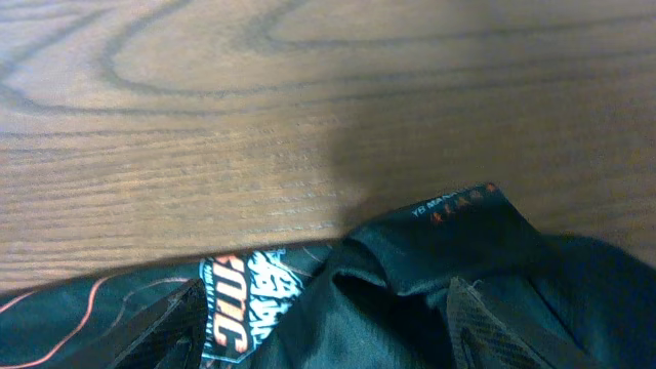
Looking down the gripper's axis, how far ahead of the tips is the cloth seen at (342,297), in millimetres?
Roughly 31 millimetres.
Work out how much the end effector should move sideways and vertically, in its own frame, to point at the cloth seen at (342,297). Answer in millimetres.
7 millimetres right / 26 millimetres down.
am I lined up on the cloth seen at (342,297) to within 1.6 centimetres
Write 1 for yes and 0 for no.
0
